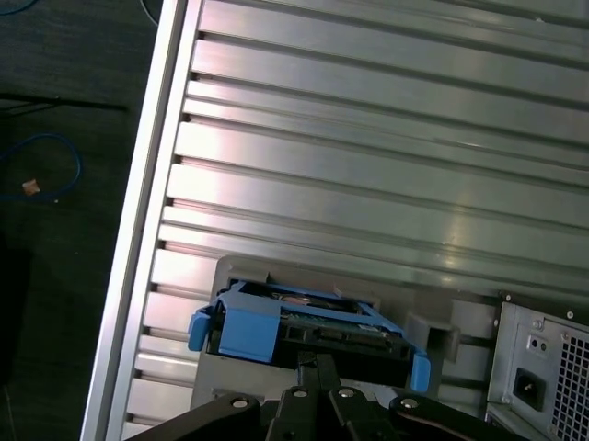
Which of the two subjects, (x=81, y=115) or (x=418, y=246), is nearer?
(x=418, y=246)

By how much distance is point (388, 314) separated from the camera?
1.077 feet

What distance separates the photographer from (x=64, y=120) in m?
1.161

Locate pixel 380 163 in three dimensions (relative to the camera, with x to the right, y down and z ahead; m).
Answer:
(0.080, -0.057, 0.339)

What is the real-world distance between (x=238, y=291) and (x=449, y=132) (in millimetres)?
248

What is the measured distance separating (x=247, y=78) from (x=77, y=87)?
43.38 inches

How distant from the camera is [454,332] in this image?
0.293 metres

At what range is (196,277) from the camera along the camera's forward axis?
332 mm

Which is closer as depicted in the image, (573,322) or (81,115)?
(573,322)

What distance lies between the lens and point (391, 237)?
0.338 m

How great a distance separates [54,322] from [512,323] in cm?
127.9

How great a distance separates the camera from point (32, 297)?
1.140m

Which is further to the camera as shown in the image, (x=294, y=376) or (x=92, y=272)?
(x=92, y=272)

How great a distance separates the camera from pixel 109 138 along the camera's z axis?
1165mm

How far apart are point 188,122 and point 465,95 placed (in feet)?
0.862

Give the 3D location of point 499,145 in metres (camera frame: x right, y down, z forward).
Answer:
(0.194, -0.075, 0.342)

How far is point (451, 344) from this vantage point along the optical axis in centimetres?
29.2

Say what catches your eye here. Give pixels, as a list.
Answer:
- disk (308, 317)
